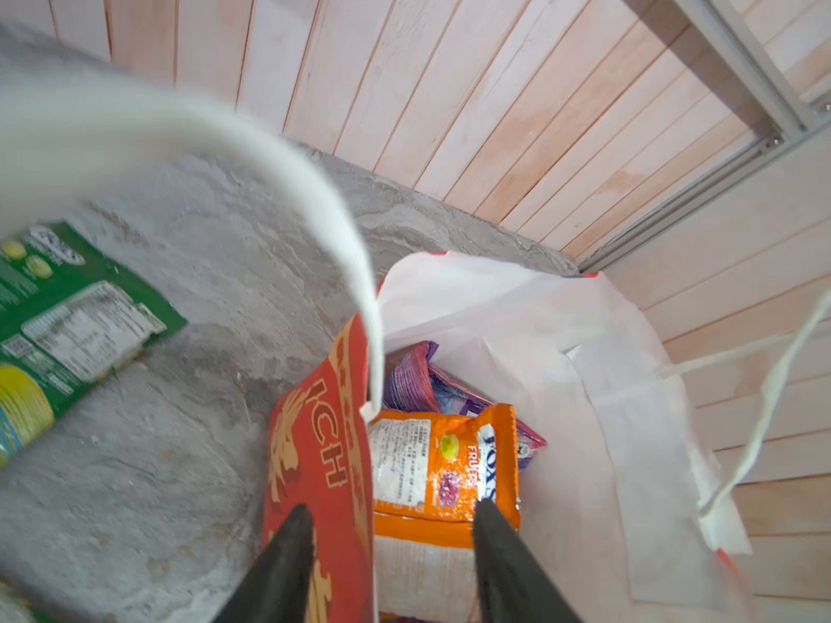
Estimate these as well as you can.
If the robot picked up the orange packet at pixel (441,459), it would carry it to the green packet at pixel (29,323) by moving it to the left in the frame.
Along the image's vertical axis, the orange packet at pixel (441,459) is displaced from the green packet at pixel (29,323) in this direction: down.
